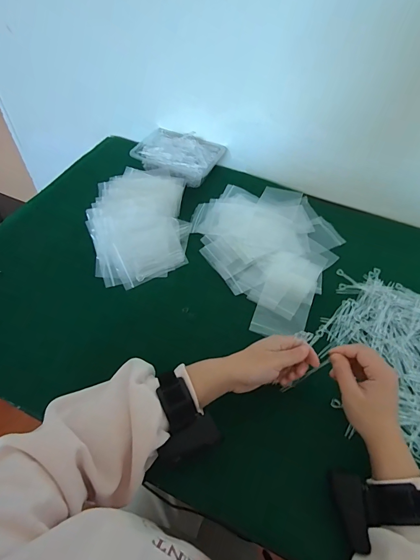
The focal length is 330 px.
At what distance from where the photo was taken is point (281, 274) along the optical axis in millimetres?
565

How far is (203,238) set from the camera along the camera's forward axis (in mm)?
616

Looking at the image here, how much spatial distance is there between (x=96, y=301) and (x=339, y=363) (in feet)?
1.242

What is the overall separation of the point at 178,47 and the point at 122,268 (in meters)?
0.706

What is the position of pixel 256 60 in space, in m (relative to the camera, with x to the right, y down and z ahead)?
(0.123, -0.578, 0.872)

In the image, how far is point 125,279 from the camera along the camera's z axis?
554 mm

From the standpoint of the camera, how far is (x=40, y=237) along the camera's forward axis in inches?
23.08

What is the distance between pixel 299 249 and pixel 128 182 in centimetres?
34.2

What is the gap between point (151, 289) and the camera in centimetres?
56.0

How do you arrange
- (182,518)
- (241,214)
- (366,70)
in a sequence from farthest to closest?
(366,70) > (241,214) > (182,518)

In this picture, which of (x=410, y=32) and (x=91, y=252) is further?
(x=410, y=32)

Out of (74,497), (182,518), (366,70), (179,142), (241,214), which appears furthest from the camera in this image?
(366,70)

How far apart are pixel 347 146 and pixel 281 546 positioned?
3.032ft

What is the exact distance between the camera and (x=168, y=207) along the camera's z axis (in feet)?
2.023

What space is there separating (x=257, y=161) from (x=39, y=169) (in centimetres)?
68.2

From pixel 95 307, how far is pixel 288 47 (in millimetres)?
803

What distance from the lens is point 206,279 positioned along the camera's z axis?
57.3 cm

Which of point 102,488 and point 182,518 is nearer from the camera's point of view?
point 102,488

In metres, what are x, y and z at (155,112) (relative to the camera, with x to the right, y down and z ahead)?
(-0.172, -0.530, 1.050)

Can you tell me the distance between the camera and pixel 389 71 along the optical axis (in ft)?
2.630

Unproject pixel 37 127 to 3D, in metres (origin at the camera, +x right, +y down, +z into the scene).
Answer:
(-0.503, -0.444, 0.965)

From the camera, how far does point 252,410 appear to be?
1.959 feet
